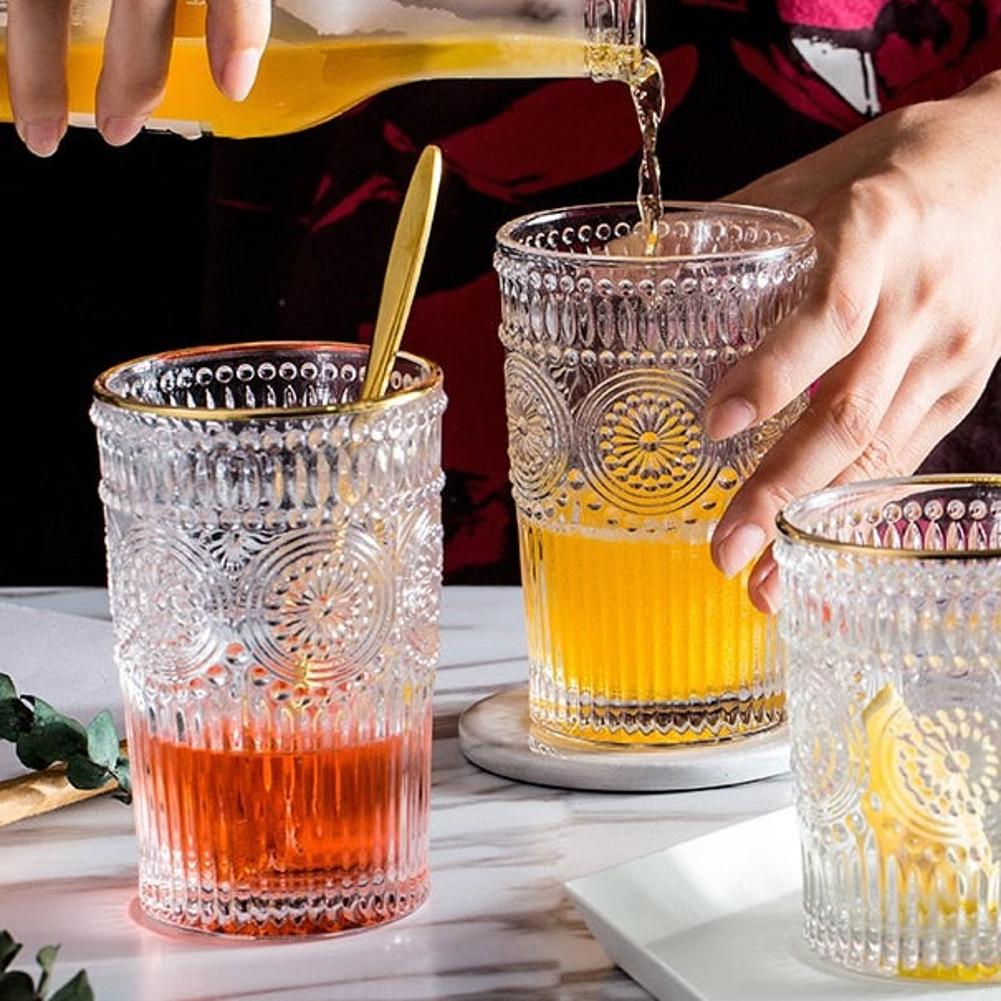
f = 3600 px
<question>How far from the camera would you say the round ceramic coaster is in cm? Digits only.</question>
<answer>94.7</answer>
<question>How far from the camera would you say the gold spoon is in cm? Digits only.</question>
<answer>86.3</answer>
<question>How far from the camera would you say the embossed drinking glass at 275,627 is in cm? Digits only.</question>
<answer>83.4</answer>
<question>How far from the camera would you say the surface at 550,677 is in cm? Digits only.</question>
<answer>98.7</answer>
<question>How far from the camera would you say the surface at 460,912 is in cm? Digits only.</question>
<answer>86.5</answer>
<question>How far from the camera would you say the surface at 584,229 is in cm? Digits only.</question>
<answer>100.4</answer>
